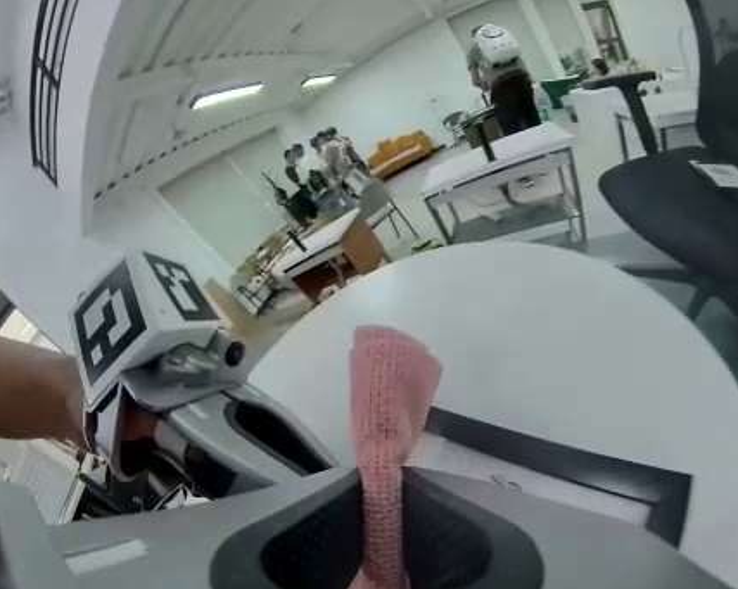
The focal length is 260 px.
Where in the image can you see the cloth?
(388, 389)

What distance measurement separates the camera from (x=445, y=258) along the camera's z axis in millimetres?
280

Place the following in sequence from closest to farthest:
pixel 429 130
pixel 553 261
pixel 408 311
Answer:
1. pixel 553 261
2. pixel 408 311
3. pixel 429 130

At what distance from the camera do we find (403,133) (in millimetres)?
5781

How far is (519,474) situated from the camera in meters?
0.094

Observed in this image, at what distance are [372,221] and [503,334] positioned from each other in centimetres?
257.7

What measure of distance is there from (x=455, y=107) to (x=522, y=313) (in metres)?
6.646

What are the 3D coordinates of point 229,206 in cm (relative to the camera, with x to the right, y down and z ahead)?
(-244.6, -160.3, 430.6)

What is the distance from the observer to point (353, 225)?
5.677ft

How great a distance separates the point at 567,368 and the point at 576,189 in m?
1.237

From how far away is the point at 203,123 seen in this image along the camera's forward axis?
3509 mm

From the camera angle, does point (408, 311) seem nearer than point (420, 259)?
Yes

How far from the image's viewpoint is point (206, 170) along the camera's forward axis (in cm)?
407.0

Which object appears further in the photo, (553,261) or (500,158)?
(500,158)

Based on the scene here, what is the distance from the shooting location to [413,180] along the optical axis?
501.0cm

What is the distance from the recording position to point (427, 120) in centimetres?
543.2

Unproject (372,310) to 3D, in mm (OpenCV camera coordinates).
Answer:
(4, 17, 291)
